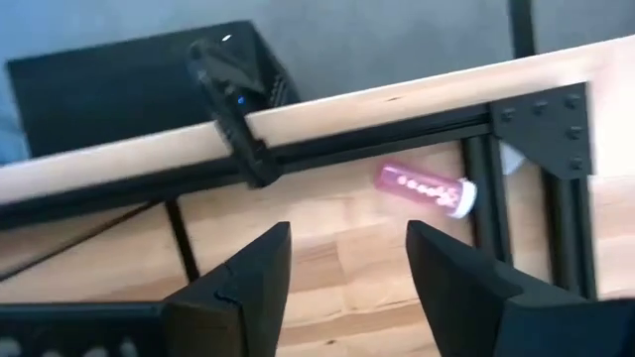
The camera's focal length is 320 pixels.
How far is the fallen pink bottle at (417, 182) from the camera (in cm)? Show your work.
True size ≈ 6.9 cm
Opposite edges: (379, 168), (474, 203)
Apparent size = √((474 − 379)² + (203 − 168)²) = 101 px
Depth = focal length × true size ÷ apparent size = 320 × 6.9 ÷ 101 = 21.9 cm
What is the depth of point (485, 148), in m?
0.21
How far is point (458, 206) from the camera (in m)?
0.23
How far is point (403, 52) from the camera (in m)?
1.01
